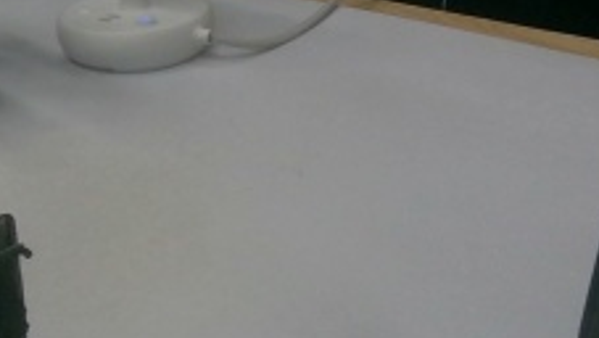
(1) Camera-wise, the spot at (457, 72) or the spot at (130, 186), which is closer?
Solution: spot at (130, 186)
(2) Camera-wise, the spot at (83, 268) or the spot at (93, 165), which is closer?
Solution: spot at (83, 268)
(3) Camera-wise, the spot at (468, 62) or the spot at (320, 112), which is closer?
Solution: spot at (320, 112)
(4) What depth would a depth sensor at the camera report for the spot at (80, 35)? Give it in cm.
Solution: 39
